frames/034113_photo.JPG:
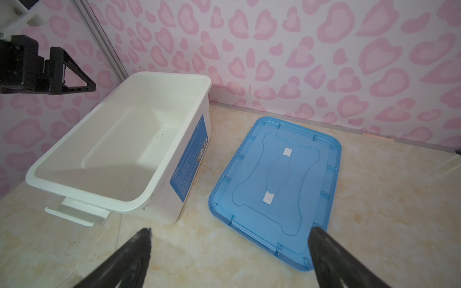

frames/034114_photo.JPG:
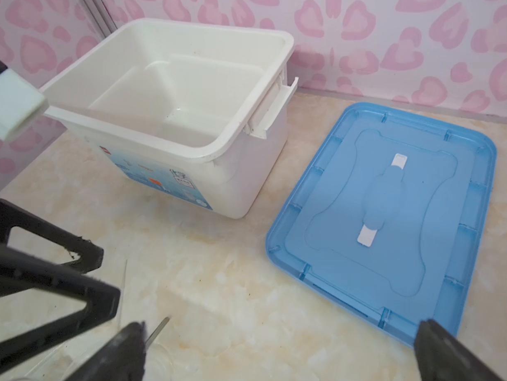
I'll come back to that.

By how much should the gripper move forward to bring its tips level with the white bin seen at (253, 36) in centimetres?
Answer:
39.0 cm
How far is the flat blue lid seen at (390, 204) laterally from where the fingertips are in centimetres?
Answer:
right: 16.6 cm
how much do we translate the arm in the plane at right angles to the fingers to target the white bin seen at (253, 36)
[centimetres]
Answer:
left: 3.2 cm, up: 7.8 cm
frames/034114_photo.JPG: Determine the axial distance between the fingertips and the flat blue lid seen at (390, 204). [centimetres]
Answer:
28.0 cm
